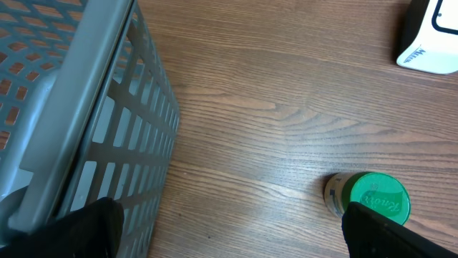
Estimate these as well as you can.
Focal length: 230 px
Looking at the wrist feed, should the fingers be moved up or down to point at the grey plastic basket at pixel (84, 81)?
up
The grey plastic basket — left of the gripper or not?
yes
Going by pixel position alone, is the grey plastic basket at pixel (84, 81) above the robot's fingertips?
yes
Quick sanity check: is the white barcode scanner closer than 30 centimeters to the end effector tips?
no
